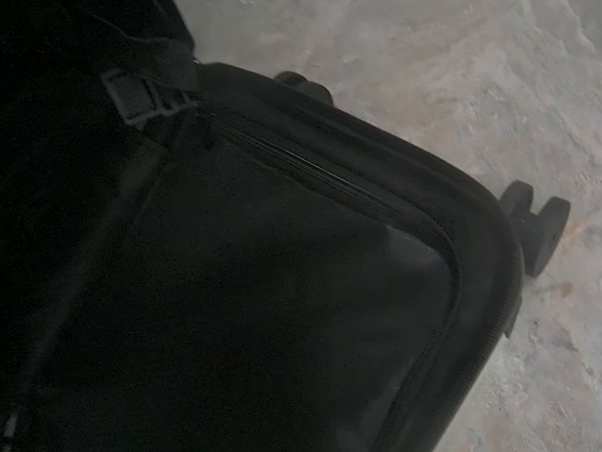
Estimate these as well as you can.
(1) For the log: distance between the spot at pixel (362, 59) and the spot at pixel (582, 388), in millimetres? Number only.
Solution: 369
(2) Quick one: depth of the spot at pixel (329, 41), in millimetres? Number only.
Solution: 518
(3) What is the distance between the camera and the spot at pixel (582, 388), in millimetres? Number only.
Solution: 276
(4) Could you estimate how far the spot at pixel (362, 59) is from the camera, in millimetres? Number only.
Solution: 484
